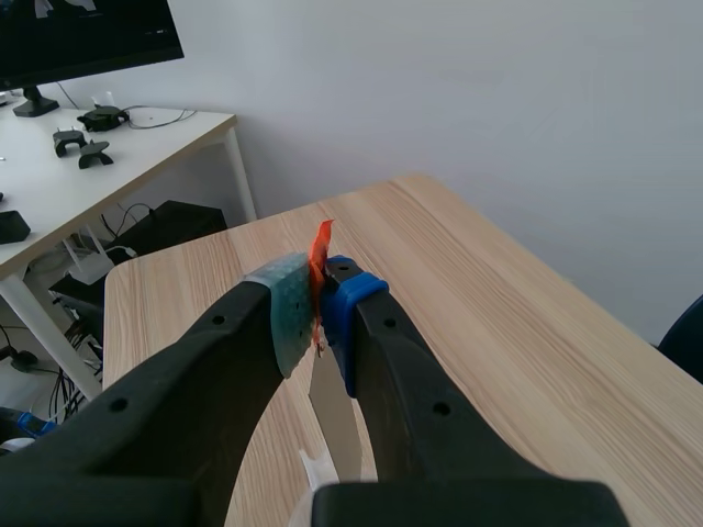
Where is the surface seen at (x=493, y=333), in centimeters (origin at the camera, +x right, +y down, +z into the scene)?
(16.7, 8.9, 53.0)

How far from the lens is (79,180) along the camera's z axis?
0.950 metres

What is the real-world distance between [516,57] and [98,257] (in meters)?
1.105

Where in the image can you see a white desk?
[110,149]

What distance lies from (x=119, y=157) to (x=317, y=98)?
0.503 metres

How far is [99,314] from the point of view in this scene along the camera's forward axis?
1023 mm

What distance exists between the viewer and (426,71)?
927mm

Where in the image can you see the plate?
(335, 423)

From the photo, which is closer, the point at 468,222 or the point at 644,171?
the point at 468,222

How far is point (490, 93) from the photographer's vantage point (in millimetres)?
906

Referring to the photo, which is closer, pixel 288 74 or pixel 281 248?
pixel 281 248

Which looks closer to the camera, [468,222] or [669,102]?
[468,222]

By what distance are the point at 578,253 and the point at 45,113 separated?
1627 mm

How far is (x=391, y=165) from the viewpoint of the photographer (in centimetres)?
110.9

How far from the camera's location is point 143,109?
1.283 meters

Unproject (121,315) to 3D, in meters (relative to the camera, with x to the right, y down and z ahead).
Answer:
(-0.338, 0.078, 0.607)

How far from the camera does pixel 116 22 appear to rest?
0.994 meters

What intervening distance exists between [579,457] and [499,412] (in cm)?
8.2

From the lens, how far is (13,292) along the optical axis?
2.492 feet
